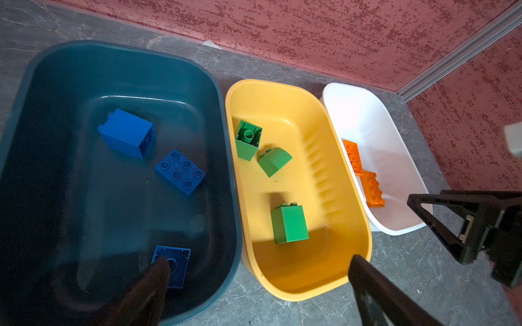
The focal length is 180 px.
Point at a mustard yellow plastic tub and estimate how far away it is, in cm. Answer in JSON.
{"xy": [271, 84], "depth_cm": 26.2}
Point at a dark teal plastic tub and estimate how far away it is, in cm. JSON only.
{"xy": [56, 113], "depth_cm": 17.6}
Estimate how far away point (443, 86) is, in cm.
53.5
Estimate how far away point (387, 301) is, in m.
0.07
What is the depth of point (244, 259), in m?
0.18
